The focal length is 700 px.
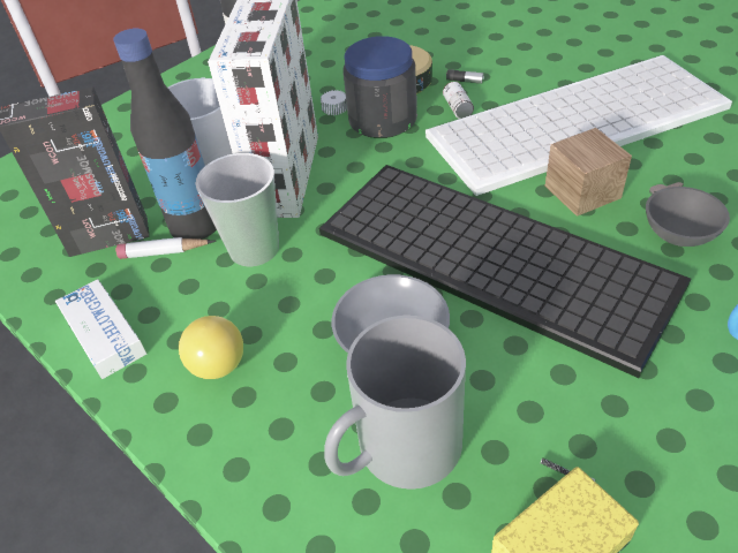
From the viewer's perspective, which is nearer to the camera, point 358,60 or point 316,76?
point 358,60

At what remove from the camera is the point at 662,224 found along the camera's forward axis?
0.740 metres

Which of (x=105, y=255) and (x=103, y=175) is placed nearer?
(x=103, y=175)

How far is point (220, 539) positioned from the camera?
544 mm

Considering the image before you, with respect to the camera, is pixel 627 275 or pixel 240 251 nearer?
pixel 627 275

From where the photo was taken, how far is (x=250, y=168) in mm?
728

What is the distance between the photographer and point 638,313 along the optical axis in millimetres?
643

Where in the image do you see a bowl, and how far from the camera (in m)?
(686, 216), 0.743 m

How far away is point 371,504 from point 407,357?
11.9 centimetres

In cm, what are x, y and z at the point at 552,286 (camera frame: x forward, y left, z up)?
(67.4, -17.8, -0.9)

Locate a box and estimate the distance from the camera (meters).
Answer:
(100, 328), 0.673 meters

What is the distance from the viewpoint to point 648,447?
1.869 ft

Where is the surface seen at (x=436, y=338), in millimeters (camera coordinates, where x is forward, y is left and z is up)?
(540, -52, -48)

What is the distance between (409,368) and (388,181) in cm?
28.9

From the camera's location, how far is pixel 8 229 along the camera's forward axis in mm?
822

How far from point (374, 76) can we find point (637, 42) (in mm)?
431

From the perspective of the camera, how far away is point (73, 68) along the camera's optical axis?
1.748 m

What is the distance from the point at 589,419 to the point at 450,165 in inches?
14.39

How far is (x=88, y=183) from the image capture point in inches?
28.46

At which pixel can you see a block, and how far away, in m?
(587, 171), 0.722 m
